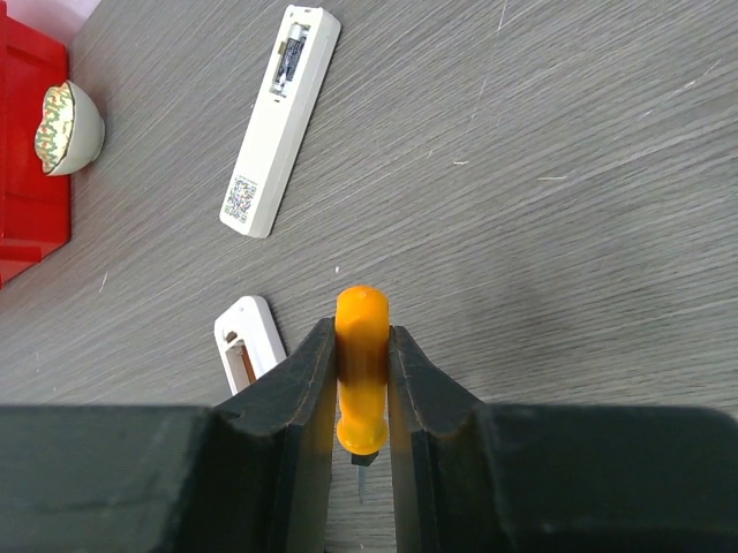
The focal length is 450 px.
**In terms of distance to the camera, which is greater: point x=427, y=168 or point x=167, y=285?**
point x=167, y=285

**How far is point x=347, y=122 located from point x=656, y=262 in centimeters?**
18.5

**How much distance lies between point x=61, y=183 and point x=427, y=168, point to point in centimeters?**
46.6

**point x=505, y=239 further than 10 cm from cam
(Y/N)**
Y

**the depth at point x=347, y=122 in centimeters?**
27.7

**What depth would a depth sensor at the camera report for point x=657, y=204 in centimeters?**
17.8

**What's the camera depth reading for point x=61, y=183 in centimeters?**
50.6

